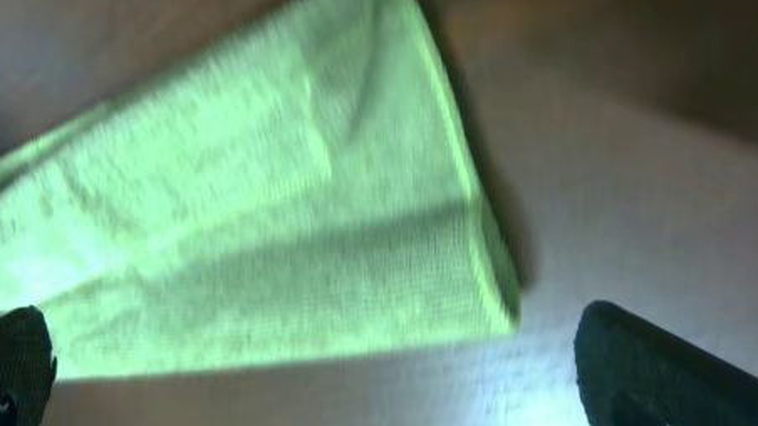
From the viewpoint of this photo, the cloth at (244, 222) is 0.207 metres away.
For alignment with the cloth at (244, 222), the direction of travel is left.
